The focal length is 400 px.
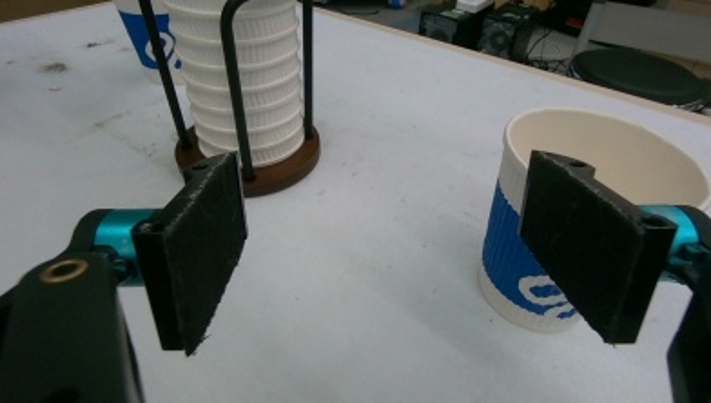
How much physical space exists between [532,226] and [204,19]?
193 millimetres

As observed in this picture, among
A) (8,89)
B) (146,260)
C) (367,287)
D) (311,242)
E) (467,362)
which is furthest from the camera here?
(8,89)

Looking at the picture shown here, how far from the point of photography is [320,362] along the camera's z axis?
18.4 cm

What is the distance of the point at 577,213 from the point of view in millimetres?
87

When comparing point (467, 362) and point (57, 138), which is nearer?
point (467, 362)

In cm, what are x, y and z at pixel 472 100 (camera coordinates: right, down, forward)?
(11.5, -9.9, 38.7)

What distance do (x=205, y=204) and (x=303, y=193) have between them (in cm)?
18.8

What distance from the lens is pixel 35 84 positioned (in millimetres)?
378

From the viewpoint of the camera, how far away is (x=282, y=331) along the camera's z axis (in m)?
0.20

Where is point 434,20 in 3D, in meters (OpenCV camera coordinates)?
(0.314, -0.718, 1.558)

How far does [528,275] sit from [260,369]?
128 mm

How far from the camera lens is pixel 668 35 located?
4.867 feet

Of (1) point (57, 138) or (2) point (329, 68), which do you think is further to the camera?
(2) point (329, 68)

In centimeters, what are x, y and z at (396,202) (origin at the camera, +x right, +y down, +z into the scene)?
(2.8, 0.1, 27.0)

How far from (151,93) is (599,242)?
15.65 inches

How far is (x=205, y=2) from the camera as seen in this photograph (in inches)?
7.89

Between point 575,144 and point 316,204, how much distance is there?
6.11 inches

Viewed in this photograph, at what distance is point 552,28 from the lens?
8.497 feet

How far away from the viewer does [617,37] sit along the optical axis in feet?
5.14

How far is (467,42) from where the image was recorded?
64.53 inches

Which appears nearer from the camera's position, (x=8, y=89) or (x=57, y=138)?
(x=57, y=138)

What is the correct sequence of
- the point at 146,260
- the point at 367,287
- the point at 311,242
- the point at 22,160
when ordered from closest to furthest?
the point at 146,260
the point at 367,287
the point at 311,242
the point at 22,160

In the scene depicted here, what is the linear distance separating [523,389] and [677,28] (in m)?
1.85
